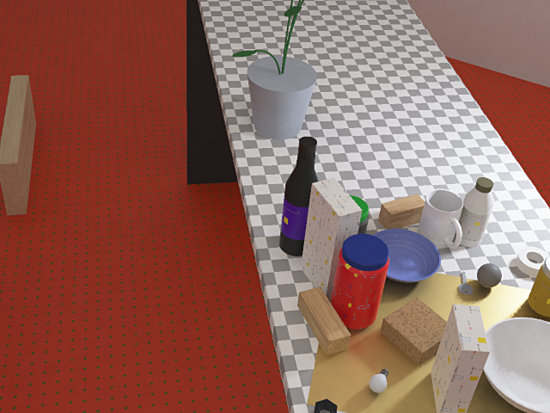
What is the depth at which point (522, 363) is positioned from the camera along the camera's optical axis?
1215mm

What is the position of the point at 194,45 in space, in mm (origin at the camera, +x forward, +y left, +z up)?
(2566, 270, 542)

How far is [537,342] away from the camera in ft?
4.022

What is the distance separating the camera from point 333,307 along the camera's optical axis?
4.081 feet

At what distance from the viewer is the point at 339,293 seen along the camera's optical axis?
1.215 metres

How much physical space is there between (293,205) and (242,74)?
643 mm

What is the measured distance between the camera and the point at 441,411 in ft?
3.670

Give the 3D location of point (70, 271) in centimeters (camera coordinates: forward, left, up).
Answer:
(254.5, 68.3, -21.6)

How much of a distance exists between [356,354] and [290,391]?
131 mm

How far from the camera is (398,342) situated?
1223 mm

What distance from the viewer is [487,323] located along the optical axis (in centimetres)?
128.1

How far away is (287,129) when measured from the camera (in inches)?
64.19

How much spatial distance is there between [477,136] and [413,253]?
1.486 feet

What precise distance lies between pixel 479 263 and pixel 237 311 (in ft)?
3.942

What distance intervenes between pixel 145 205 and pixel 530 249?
5.631ft

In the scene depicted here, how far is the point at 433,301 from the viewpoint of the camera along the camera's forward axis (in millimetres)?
1311

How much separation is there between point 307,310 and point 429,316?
0.199 metres

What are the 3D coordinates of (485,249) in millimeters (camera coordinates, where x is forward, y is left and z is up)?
(1426, -393, -80)
